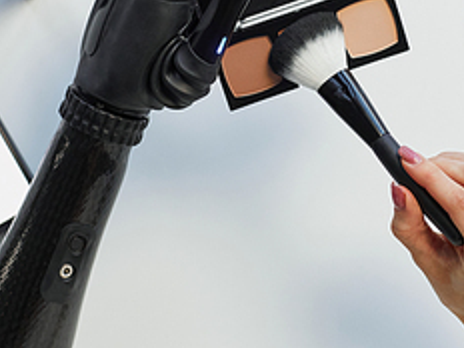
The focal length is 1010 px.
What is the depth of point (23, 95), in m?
0.715
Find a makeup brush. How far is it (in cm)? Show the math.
Location: (347, 99)
Edges: (291, 25), (459, 243)
Apparent span = √((459 - 291)² + (243 - 25)²) = 275 px
Physical span ≈ 17.0 cm
Distance = focal length × physical span / apparent span = 1010 × 17.0 / 275 = 62.4 cm
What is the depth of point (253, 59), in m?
0.655
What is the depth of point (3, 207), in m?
0.701
